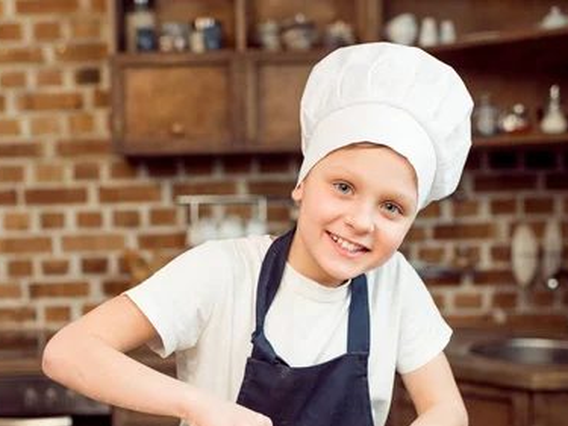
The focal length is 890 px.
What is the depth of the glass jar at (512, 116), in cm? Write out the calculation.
Edges: (498, 122), (529, 122)
Physical span ≈ 9.8 cm
Apparent span = 529 - 498 = 31 px
Distance from the camera = focal length · physical span / apparent span = 890 · 9.8 / 31 = 281.4 cm
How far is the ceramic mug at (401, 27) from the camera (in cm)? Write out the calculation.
Edges: (383, 29), (418, 29)
Physical span ≈ 11.0 cm
Apparent span = 418 - 383 = 35 px
Distance from the camera = focal length · physical span / apparent span = 890 · 11.0 / 35 = 279.7 cm
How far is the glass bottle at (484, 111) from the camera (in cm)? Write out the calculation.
Edges: (486, 92), (486, 136)
Physical span ≈ 14.0 cm
Apparent span = 136 - 92 = 44 px
Distance from the camera = focal length · physical span / apparent span = 890 · 14.0 / 44 = 283.2 cm
